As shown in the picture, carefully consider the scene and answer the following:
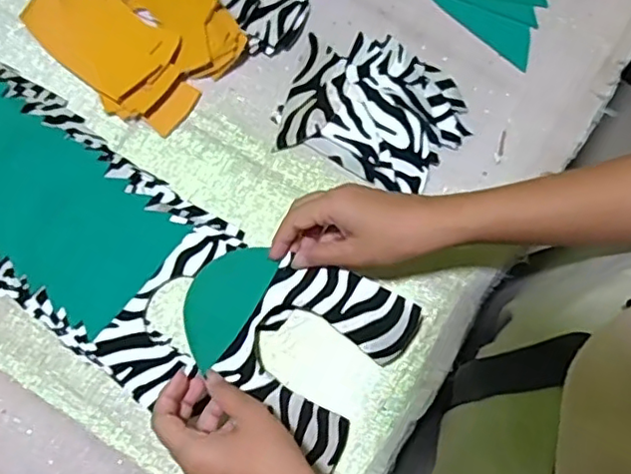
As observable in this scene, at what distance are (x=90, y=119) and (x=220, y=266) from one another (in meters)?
0.193

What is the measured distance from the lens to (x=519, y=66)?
0.555 metres

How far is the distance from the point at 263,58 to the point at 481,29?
204mm

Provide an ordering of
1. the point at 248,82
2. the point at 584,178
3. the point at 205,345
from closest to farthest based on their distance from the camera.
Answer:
1. the point at 584,178
2. the point at 205,345
3. the point at 248,82

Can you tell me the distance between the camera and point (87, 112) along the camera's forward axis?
54.3 centimetres

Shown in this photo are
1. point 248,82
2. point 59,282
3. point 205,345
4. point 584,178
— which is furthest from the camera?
point 248,82

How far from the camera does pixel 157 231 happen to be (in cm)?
51.2

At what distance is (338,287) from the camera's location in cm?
46.9

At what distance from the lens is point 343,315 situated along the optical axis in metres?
0.474

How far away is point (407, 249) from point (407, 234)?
1.1 cm

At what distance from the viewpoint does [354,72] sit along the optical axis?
0.532 meters

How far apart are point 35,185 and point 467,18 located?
1.368 feet

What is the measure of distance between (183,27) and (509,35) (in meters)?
0.297

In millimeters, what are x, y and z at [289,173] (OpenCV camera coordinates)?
(-23, -56, 534)

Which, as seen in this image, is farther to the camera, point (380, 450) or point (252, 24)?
point (252, 24)

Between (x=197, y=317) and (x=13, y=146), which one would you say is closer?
(x=197, y=317)

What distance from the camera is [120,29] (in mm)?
544

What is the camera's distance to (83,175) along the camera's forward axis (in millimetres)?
520

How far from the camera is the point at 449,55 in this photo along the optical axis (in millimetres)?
555

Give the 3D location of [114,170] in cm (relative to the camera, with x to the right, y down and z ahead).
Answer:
(-17.4, -5.8, 52.1)

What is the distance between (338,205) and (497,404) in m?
0.166

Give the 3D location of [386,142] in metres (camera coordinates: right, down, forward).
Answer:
(0.061, -0.081, 0.520)

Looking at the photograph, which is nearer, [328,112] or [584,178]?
[584,178]
